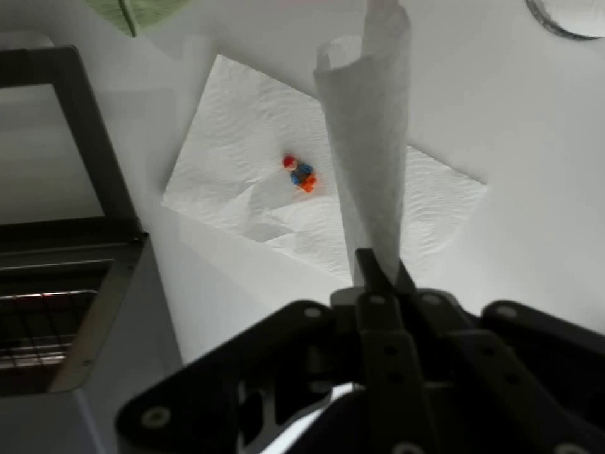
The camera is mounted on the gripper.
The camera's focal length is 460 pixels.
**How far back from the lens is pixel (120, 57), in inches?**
15.4 inches.

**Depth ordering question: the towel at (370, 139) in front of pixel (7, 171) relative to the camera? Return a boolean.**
True

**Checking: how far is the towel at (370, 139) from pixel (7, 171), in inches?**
16.0 inches.

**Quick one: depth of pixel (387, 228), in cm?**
15.7 centimeters.

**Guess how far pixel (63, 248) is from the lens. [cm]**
43.0 centimeters.

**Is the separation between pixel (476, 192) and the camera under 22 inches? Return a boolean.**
True

